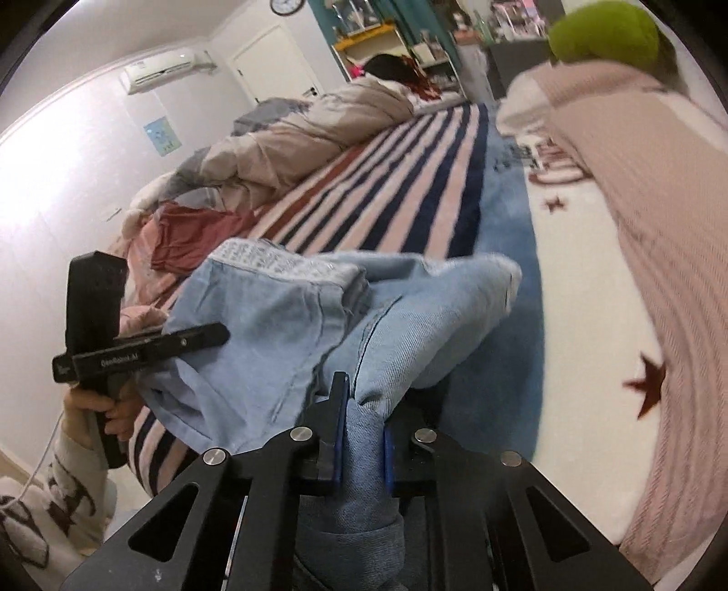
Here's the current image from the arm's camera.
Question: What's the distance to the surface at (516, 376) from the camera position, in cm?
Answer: 16.4 cm

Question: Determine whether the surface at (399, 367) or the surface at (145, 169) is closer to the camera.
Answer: the surface at (399, 367)

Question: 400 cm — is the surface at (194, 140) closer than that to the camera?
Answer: yes

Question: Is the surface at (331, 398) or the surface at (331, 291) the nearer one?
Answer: the surface at (331, 398)

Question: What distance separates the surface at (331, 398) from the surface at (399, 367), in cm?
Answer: 2.7 cm

